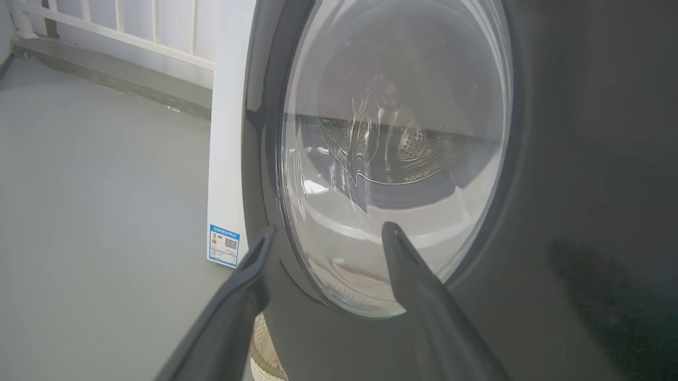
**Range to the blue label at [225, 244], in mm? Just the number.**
557

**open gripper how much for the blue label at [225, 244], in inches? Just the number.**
2.7

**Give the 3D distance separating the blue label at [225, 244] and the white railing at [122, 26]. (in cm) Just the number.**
120.6

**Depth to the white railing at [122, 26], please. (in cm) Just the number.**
109.3

